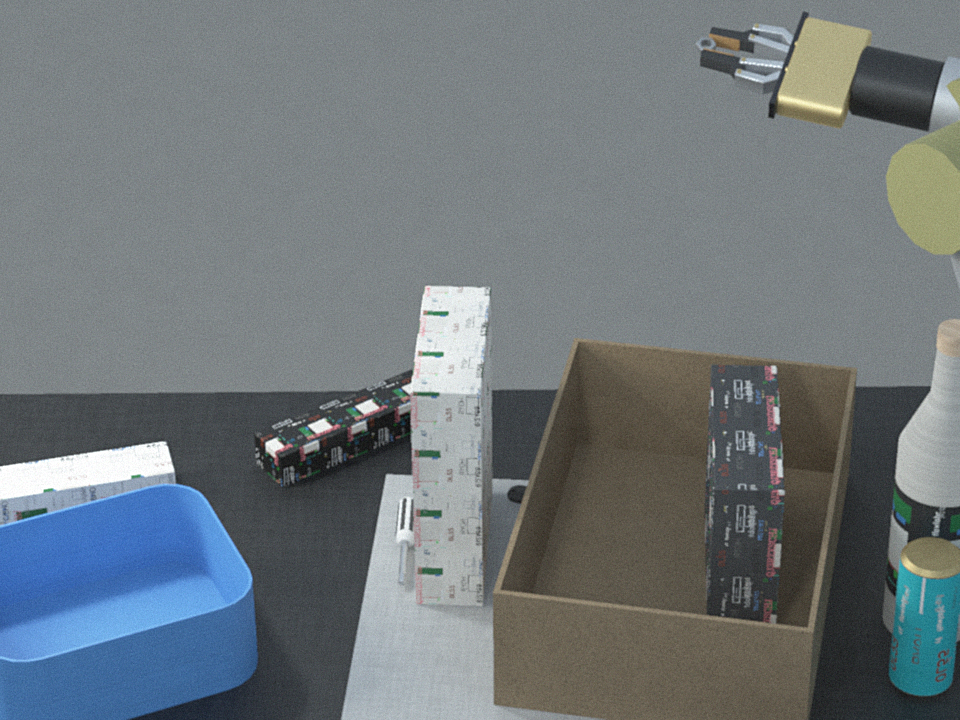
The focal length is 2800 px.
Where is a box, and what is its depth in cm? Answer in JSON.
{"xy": [452, 445], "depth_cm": 234.7}
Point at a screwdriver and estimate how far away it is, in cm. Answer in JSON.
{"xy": [404, 534], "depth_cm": 250.2}
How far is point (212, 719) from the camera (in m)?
2.324
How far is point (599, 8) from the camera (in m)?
5.385
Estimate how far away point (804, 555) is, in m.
2.495
